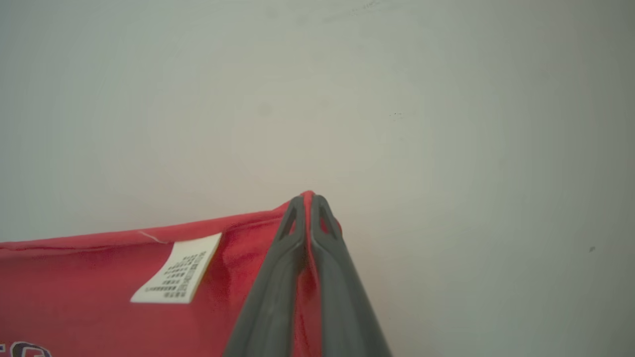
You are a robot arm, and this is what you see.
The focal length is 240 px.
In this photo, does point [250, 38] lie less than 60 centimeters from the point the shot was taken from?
yes

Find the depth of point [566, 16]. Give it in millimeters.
214

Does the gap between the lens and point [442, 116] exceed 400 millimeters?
no

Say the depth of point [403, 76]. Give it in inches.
9.5

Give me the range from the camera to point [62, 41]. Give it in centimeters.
27.5

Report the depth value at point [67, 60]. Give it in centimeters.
27.7

